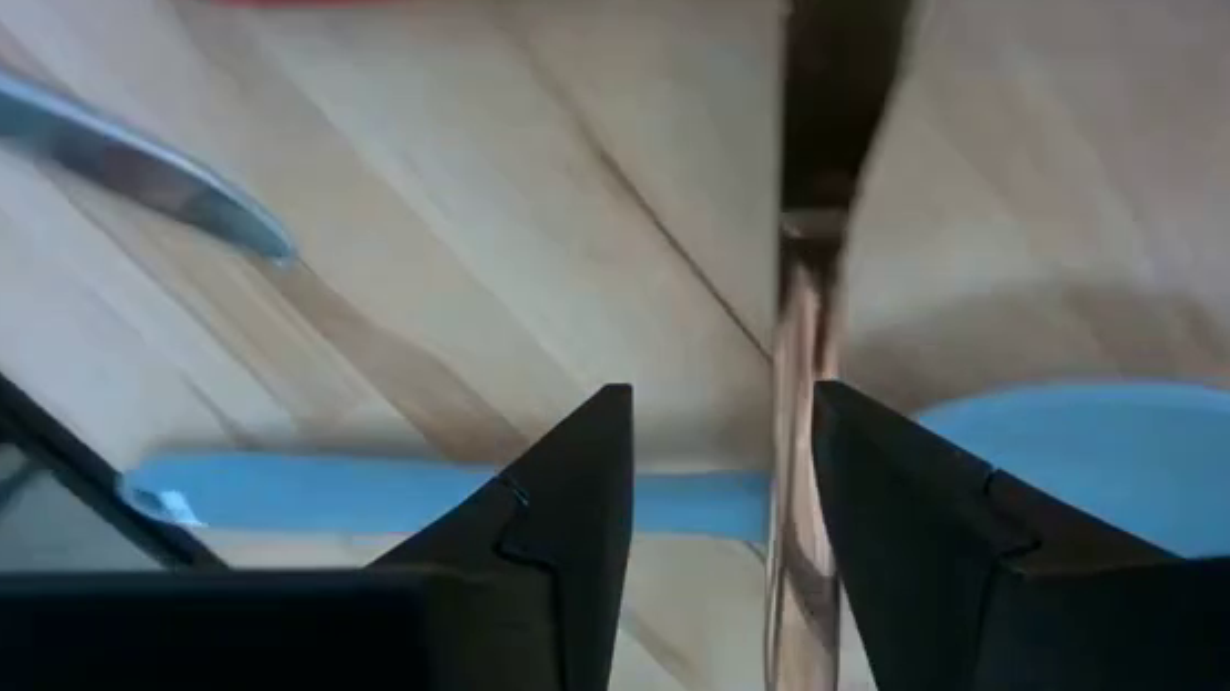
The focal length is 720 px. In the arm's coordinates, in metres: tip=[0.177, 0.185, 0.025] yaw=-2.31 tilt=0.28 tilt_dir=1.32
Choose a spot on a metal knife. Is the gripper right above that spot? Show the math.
Metal knife: pixel (23, 114)
Going straight down, the gripper lands at: (767, 311)
Error right in the picture ≈ -0.159 m
Error up in the picture ≈ 0.029 m
Picture right, in the arm's axes = (cos(yaw), sin(yaw)) = (cos(-2.31), sin(-2.31)) = (-0.674, -0.739)
Picture up, in the arm's axes = (-sin(yaw), cos(yaw)) = (0.739, -0.674)
Move = error right × picture right + error up × picture up = -0.159 × (-0.674, -0.739) + 0.029 × (0.739, -0.674) = (0.129, 0.098) m
Target = tip + move = (0.177, 0.185) + (0.129, 0.098) = (0.306, 0.283) m
Distance to move = √(0.129² + 0.098²) = 0.162 m
Lined up (within 0.02 m)? 0.162 ≥ 0.02, so no
